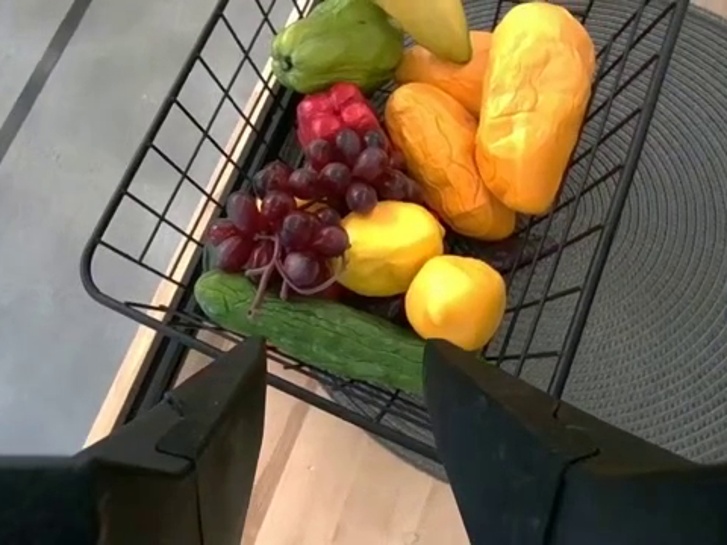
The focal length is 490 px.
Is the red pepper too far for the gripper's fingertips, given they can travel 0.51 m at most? No
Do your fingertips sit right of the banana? No
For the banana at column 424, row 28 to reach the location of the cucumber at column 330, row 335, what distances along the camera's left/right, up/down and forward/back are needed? 0.059 m left, 0.184 m down, 0.029 m back
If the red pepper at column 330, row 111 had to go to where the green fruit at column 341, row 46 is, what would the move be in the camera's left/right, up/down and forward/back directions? 0.007 m right, 0.041 m up, 0.001 m back
